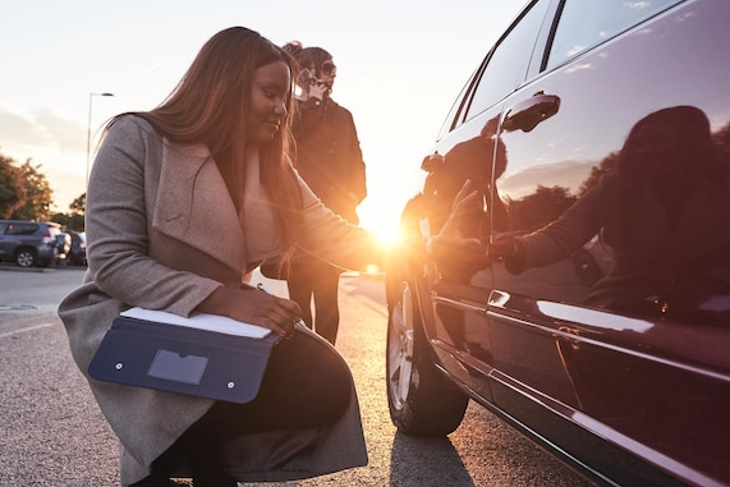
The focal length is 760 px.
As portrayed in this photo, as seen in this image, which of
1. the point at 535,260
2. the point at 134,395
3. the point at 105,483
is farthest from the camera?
the point at 105,483

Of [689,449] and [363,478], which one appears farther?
[363,478]

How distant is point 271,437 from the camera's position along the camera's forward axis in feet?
7.95

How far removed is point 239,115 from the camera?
7.49 ft

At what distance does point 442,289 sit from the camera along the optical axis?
273 cm

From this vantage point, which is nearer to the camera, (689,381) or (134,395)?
(689,381)

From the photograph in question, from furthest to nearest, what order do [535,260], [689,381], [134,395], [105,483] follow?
1. [105,483]
2. [134,395]
3. [535,260]
4. [689,381]

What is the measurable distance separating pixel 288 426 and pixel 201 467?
32 centimetres

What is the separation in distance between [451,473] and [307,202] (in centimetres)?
119

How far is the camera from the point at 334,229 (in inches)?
103

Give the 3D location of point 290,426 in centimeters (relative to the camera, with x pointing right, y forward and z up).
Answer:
(-23, 237, -57)

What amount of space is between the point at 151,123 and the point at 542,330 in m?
1.29

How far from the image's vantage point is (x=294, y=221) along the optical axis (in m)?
2.54

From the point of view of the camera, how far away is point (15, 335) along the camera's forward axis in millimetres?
6699

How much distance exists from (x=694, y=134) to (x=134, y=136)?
1.58 m

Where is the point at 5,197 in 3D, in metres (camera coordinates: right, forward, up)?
(-22.93, 49.02, 2.94)

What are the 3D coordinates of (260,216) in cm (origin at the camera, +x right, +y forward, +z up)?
(-33, 239, 8)

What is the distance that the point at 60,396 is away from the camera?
4.17 metres

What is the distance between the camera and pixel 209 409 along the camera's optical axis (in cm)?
208

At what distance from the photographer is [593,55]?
67.9 inches

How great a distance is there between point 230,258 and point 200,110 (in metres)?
0.45

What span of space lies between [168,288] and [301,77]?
1961mm

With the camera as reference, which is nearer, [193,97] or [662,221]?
[662,221]
